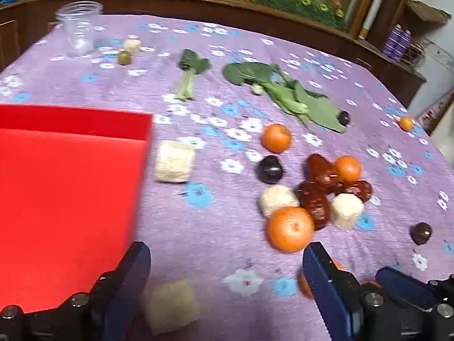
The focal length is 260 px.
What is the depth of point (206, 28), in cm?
56.5
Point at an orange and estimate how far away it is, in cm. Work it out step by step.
Pixel: (291, 224)
Opposite edges: (266, 229), (314, 229)
Span in pixels = 314 - 266 = 48 px
Physical span ~ 3.8 cm
Depth = focal length * physical span / span in pixels = 260 * 3.8 / 48 = 20.6 cm
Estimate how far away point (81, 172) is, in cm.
21.0
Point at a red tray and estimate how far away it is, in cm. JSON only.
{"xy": [22, 207], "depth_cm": 16.9}
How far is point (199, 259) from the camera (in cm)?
18.6
